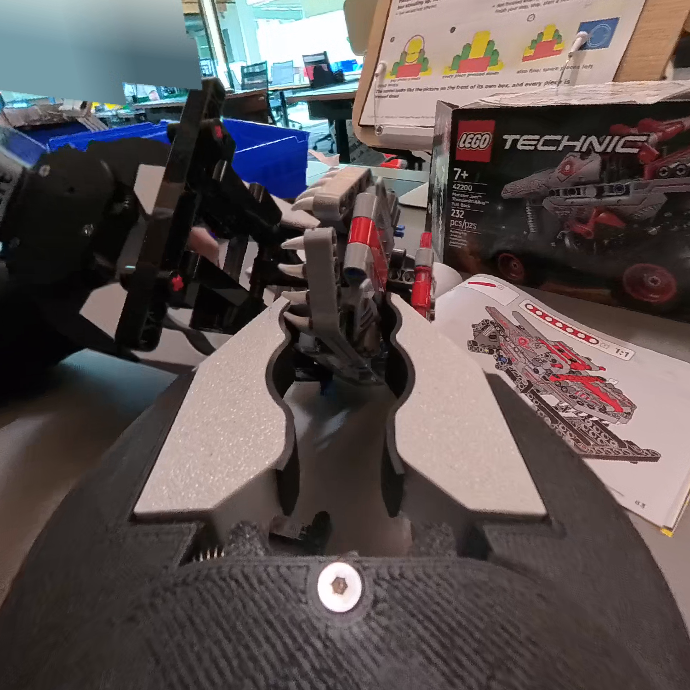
the spot at (202,456) distance from lens: 7 centimeters
the spot at (349,504) distance from lens: 19 centimeters
the spot at (219,37) distance from lens: 424 centimeters
the spot at (171,108) distance from lens: 281 centimeters
the spot at (129,344) distance from lens: 12 centimeters
the spot at (324,195) distance from lens: 11 centimeters
